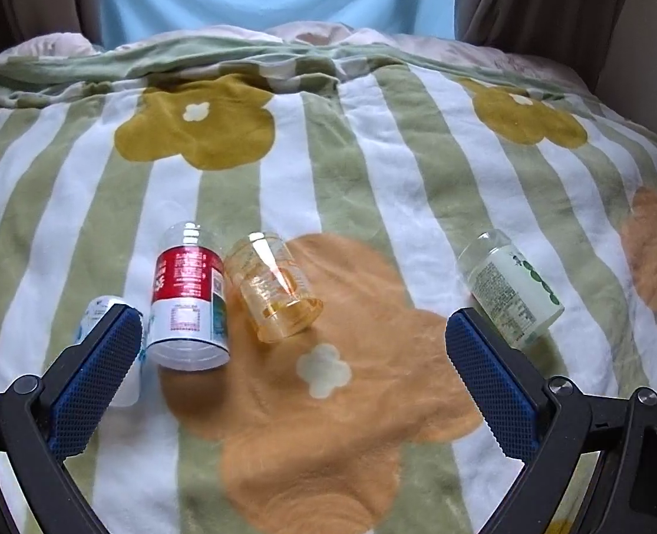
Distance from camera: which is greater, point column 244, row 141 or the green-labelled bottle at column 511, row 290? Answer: Point column 244, row 141
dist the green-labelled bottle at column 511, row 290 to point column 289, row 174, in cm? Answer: About 28.5 cm
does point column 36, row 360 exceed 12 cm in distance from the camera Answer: Yes
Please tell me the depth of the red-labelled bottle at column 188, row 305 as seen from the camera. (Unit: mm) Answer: About 255 mm
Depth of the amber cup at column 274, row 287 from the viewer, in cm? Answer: About 29.0 cm
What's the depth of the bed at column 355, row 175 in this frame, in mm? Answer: About 437 mm
